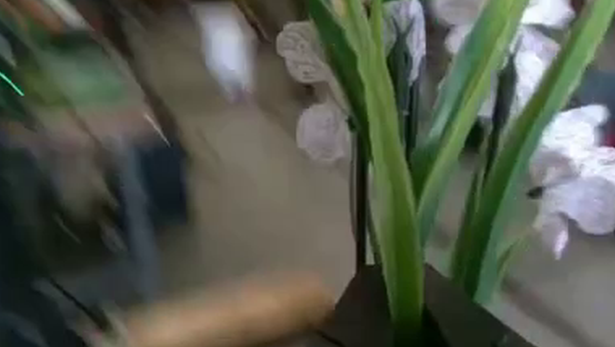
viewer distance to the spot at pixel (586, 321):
201.4cm
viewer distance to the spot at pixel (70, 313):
59.7cm
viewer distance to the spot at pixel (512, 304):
213.2cm
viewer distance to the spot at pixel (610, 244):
251.9cm
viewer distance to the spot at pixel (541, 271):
233.9cm
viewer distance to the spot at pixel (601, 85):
301.4cm
